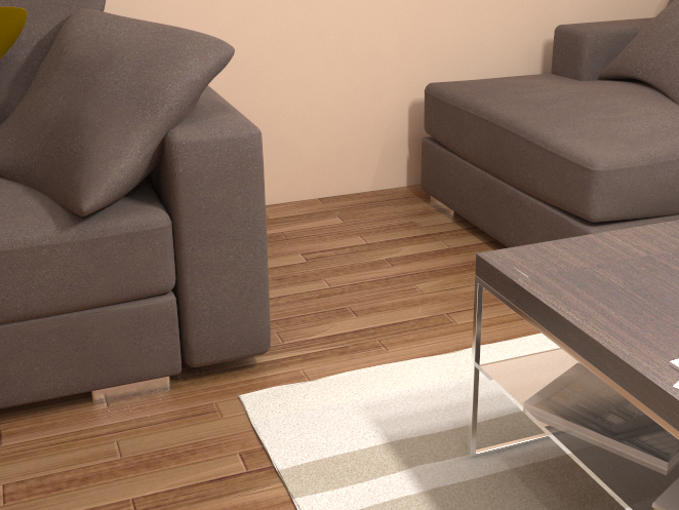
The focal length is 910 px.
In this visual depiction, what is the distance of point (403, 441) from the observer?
2385 millimetres

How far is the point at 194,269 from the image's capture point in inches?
99.6

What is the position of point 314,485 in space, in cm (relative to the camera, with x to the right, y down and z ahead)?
(-6, 56, 223)

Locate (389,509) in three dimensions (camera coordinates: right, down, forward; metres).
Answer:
(0.12, 0.59, 2.14)

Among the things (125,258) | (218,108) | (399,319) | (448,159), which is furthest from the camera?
(448,159)

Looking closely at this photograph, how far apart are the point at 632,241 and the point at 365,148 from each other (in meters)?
2.16

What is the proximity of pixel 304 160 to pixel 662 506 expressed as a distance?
105 inches

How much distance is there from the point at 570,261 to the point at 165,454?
1.13 m

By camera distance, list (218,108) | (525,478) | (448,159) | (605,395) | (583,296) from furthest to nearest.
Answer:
1. (448,159)
2. (218,108)
3. (525,478)
4. (605,395)
5. (583,296)

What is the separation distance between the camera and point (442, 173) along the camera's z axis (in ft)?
12.8

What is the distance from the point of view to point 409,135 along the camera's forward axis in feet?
14.0

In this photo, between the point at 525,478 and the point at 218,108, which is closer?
the point at 525,478

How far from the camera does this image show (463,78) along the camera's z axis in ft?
14.0

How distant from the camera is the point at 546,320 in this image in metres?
1.88

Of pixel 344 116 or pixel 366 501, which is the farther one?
pixel 344 116

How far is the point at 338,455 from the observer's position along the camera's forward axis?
2.33 m

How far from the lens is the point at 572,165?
9.81ft

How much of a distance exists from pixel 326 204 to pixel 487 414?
1.81m

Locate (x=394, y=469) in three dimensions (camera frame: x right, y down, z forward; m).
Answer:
(0.14, 0.53, 2.28)

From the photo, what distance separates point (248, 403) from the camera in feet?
8.44

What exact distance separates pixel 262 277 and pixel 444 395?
62cm

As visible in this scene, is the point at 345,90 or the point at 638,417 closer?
the point at 638,417

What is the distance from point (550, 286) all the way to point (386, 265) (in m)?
1.55
